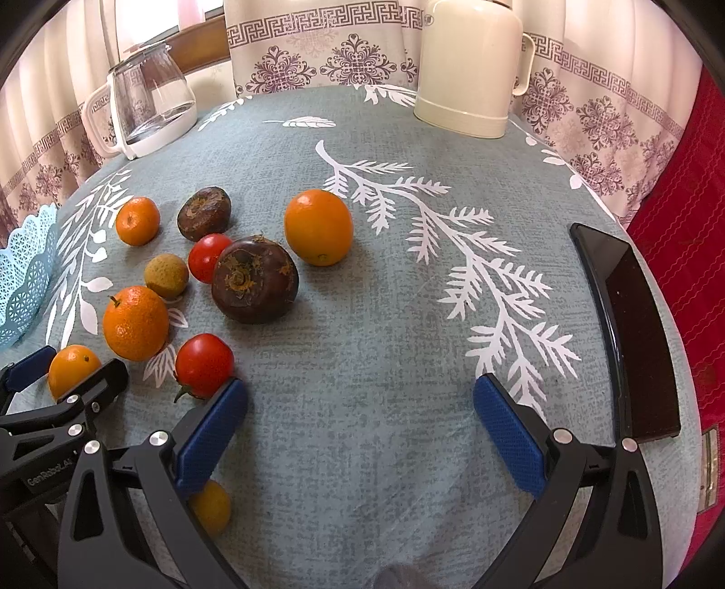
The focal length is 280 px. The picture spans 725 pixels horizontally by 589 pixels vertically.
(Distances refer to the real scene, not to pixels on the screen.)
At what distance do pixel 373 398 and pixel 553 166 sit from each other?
0.309m

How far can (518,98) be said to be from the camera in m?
0.391

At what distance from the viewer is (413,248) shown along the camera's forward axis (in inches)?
6.11

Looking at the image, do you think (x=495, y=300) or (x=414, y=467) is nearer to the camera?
(x=414, y=467)

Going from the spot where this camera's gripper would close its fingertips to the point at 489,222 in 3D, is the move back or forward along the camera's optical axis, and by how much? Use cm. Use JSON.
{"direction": "forward", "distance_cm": 4.3}

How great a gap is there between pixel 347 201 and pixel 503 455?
0.171 metres

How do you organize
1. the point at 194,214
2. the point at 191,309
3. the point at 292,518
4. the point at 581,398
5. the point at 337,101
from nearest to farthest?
1. the point at 292,518
2. the point at 581,398
3. the point at 191,309
4. the point at 194,214
5. the point at 337,101

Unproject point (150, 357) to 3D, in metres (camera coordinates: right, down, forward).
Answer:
(-0.109, 0.031, 0.113)

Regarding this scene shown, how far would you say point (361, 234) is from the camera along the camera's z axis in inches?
6.42

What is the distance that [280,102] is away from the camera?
13.86 inches

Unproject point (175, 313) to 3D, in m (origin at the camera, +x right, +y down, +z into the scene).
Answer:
(-0.106, 0.009, 0.135)

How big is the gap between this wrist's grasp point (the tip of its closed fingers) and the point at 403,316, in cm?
3.4

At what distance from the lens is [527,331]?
124 millimetres

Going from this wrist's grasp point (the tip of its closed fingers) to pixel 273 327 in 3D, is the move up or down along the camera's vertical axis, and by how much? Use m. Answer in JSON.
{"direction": "up", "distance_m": 0.022}

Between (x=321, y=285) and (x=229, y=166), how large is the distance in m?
0.182

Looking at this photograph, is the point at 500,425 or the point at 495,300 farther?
the point at 495,300

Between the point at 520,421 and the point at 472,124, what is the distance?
12.64 inches

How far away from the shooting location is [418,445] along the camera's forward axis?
9.6 centimetres

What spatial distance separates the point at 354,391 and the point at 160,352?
106mm

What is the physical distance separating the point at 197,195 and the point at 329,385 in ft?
0.519

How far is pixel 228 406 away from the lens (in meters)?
0.090

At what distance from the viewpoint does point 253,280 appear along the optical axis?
0.119m

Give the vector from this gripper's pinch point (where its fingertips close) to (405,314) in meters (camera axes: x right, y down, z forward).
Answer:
(0.020, -0.029, 0.002)

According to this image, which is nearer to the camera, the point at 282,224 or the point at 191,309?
the point at 191,309

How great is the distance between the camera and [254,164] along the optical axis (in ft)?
0.734

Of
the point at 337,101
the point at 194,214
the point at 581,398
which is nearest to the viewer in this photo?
the point at 581,398

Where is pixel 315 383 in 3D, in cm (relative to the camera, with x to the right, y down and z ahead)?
(-1.9, 3.6, 11.3)
